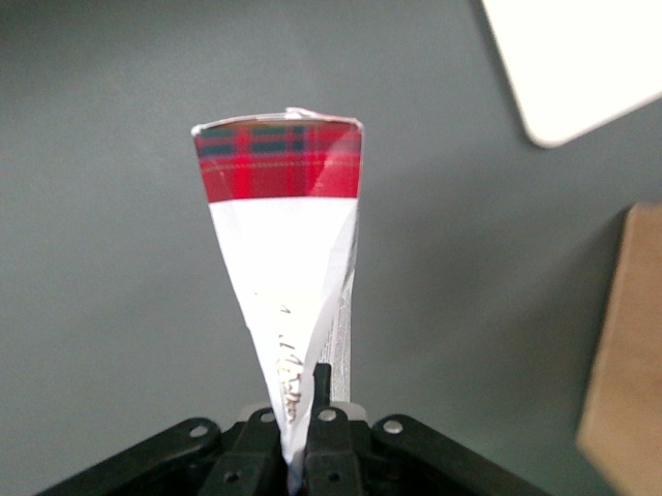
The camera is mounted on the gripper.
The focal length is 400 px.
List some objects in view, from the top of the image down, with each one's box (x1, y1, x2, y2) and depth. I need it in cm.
1. white rectangular board: [483, 0, 662, 148]; 46.1 cm
2. brown cardboard box: [577, 205, 662, 496]; 49.4 cm

